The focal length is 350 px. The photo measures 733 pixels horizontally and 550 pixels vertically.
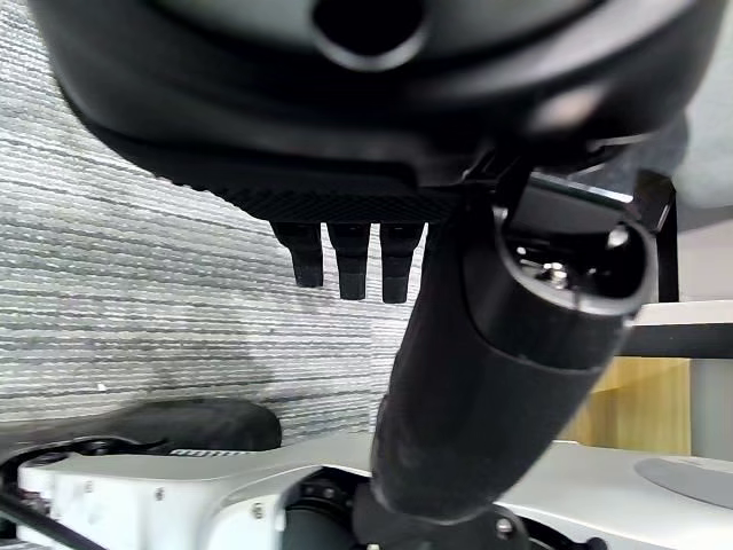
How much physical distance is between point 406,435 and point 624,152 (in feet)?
0.219

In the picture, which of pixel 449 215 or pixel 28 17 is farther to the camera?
pixel 28 17

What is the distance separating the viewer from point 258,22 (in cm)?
4.0

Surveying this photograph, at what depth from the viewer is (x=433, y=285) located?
66mm

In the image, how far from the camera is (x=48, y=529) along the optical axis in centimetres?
11.5

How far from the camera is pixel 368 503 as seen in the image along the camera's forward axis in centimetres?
10.2

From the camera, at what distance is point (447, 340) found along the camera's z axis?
0.064m

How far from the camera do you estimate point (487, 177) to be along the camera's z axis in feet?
0.193

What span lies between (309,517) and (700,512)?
0.356ft

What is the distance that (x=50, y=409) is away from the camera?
164 millimetres

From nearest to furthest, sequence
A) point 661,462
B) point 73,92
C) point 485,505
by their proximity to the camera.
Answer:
point 73,92, point 485,505, point 661,462

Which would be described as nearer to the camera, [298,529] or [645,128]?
[645,128]

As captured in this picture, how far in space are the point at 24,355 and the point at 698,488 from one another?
0.270 metres

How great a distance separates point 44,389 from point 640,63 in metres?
0.240

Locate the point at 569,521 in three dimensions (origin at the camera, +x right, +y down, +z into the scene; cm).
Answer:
(4.9, 6.1, 9.0)

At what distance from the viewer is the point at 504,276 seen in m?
0.055

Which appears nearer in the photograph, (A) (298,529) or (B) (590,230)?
(B) (590,230)

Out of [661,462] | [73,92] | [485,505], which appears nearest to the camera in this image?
[73,92]

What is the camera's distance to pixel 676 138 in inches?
2.10

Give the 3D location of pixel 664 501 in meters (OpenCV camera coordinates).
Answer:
(0.081, 0.060, 0.098)

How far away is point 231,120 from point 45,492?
171 mm

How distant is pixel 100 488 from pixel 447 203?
0.157 m

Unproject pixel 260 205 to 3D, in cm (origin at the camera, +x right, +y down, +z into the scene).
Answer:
(-2.6, -1.8, 7.3)
